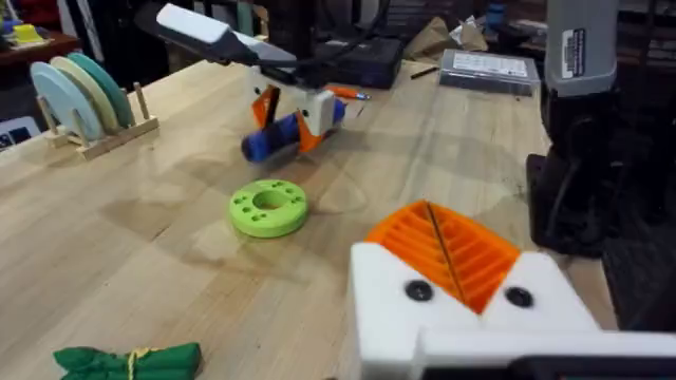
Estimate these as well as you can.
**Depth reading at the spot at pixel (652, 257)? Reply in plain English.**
The estimated depth of the spot at pixel (652, 257) from the camera is 1.405 meters.

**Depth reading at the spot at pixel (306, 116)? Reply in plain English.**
The estimated depth of the spot at pixel (306, 116) from the camera is 0.497 meters.

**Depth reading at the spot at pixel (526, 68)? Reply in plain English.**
The estimated depth of the spot at pixel (526, 68) from the camera is 0.855 meters.

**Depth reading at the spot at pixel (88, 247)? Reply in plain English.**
The estimated depth of the spot at pixel (88, 247) from the camera is 0.395 meters.

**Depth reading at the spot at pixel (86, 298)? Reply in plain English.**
The estimated depth of the spot at pixel (86, 298) from the camera is 0.345 meters.

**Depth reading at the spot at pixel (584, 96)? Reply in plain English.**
The estimated depth of the spot at pixel (584, 96) from the camera is 0.381 meters.

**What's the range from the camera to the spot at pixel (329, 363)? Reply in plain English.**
In this image, the depth of the spot at pixel (329, 363) is roughly 0.302 meters.

